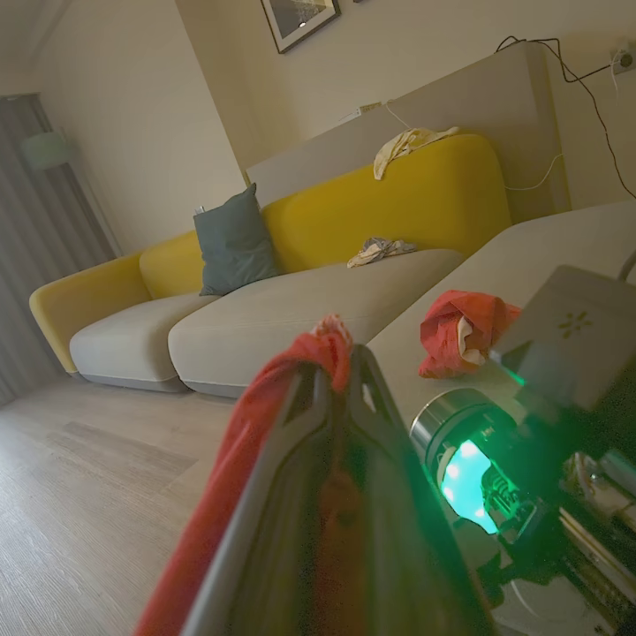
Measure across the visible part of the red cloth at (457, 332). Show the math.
True span ≈ 9.5 cm
Edges: (428, 310), (487, 355)
Span in pixels = sqrt((487 - 428)^2 + (355 - 310)^2) = 74 px
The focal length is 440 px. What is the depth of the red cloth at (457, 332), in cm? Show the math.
Distance = focal length * true span / span in pixels = 440 * 9.5 / 74 = 56.5 cm
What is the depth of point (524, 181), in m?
1.516
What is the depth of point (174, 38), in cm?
223.9
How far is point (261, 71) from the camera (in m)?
2.339
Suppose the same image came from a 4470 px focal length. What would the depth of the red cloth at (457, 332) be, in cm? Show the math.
Distance = focal length * true span / span in pixels = 4470 * 9.5 / 74 = 573.9 cm
